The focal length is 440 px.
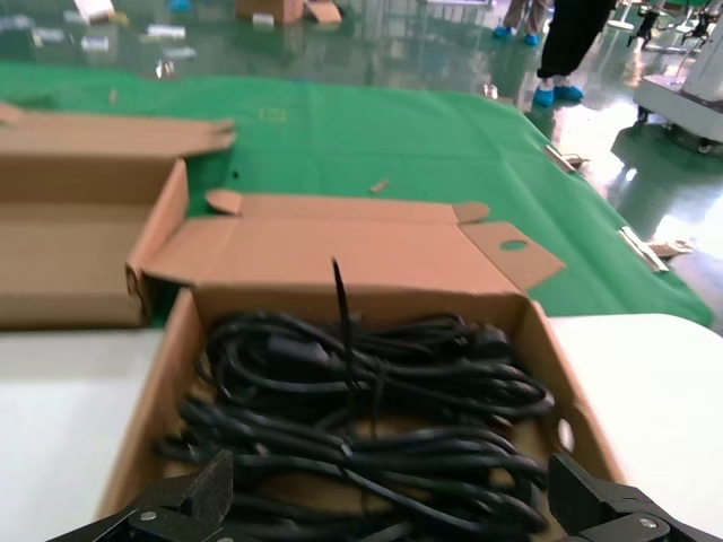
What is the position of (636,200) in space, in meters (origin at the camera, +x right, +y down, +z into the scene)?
(1.420, -0.383, 2.286)

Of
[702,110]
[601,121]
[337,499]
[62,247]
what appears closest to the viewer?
[337,499]

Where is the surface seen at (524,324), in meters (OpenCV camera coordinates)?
(0.118, 0.037, 0.324)

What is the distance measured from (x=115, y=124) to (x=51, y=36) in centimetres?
329.8

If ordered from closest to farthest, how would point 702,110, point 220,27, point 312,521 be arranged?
1. point 312,521
2. point 702,110
3. point 220,27

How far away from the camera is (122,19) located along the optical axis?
3464mm

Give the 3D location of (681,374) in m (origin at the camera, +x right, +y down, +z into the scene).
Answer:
(0.251, 0.080, 0.346)

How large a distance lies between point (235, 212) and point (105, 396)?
0.229 meters

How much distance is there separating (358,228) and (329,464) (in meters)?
0.274

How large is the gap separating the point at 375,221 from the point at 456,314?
7.11 inches

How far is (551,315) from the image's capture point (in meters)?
0.402

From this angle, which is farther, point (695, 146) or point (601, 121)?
point (601, 121)

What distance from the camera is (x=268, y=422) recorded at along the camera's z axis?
0.222 meters

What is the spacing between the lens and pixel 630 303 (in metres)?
0.426

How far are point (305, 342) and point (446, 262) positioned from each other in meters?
0.162

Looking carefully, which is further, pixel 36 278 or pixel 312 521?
pixel 36 278

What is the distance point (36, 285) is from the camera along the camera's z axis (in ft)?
1.179

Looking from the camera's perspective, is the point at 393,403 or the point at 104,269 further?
the point at 104,269

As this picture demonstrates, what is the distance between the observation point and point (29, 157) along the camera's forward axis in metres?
0.420

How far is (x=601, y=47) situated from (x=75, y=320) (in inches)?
228.95

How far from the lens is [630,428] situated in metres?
0.305

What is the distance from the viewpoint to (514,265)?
1.201 ft

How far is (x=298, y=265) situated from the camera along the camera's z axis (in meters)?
0.346
